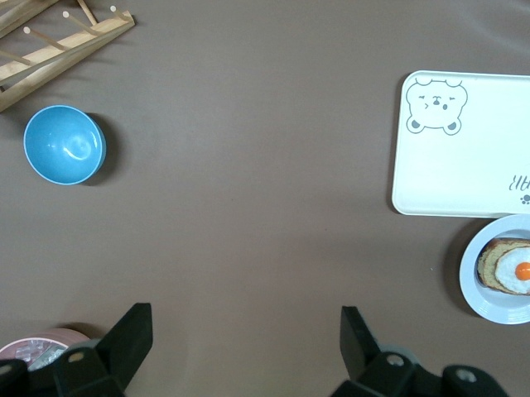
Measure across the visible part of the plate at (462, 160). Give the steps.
True size ≈ 26.8 cm
Edges: (460, 215), (466, 72)
Size in the image = √((466 - 460)² + (215 - 72)²) = 143 px
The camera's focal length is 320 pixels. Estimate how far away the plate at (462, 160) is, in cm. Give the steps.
Distance = focal length × true size / size in the image = 320 × 26.8 / 143 = 60.0 cm
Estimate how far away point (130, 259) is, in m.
0.628
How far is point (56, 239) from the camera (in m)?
0.621
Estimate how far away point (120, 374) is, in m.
0.120
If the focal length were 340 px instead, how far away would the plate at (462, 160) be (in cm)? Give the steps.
Distance = focal length × true size / size in the image = 340 × 26.8 / 143 = 63.7 cm
